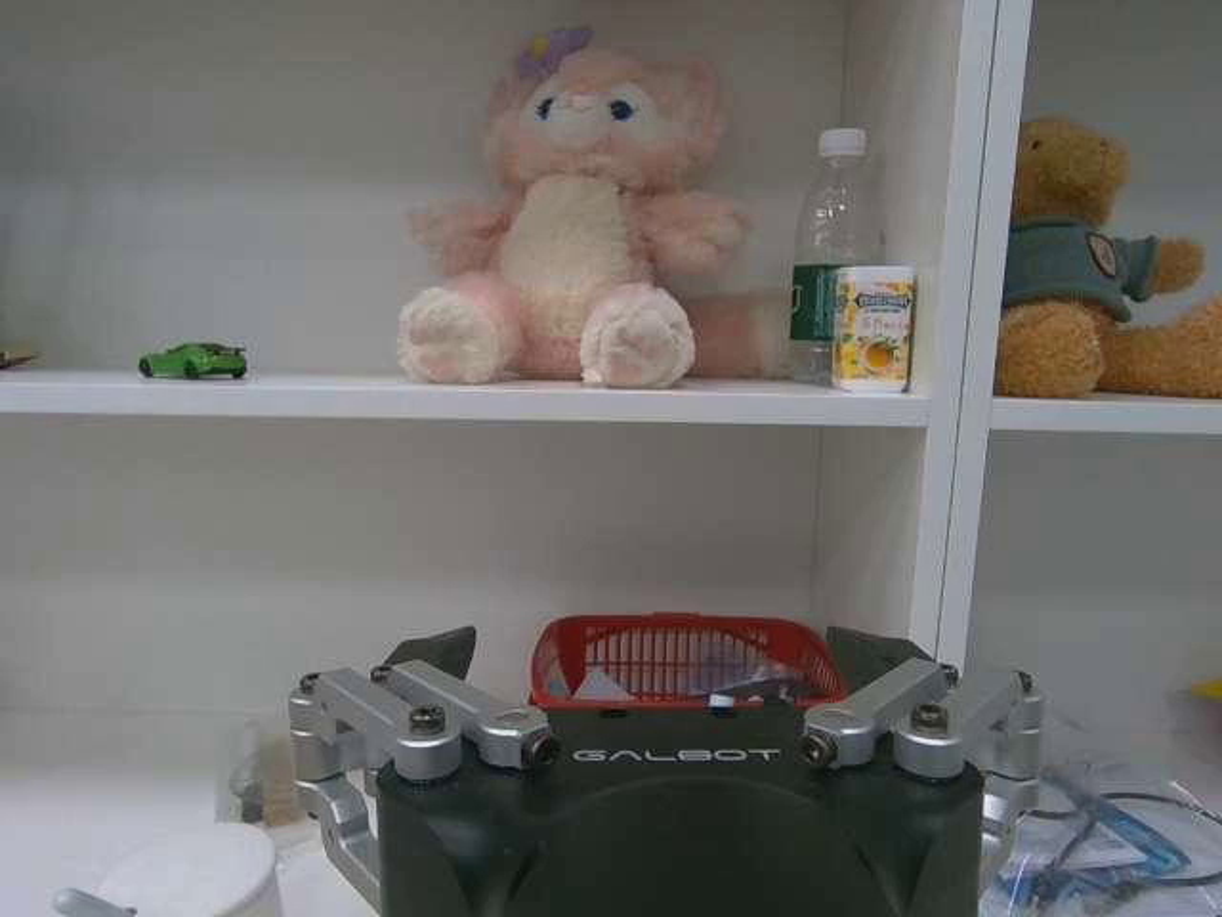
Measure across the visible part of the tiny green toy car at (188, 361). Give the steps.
True span: about 7.6 cm
Opposite edges: (140, 361), (245, 361)
Apparent span = 245 - 140 = 105 px
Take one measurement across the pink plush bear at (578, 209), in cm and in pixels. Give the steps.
True span: about 21.8 cm
Opposite edges: (447, 209), (736, 209)
Apparent span = 736 - 447 = 289 px
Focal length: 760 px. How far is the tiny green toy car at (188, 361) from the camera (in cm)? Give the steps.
Depth = focal length * true span / apparent span = 760 * 7.6 / 105 = 55.0 cm
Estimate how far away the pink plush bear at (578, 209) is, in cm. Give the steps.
Depth = focal length * true span / apparent span = 760 * 21.8 / 289 = 57.3 cm
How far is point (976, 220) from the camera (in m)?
0.44
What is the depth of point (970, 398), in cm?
45.7
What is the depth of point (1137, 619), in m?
0.74
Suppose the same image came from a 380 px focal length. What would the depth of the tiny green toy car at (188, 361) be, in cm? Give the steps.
Depth = focal length * true span / apparent span = 380 * 7.6 / 105 = 27.5 cm
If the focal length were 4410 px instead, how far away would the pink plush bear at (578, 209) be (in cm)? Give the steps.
Depth = focal length * true span / apparent span = 4410 * 21.8 / 289 = 332.7 cm
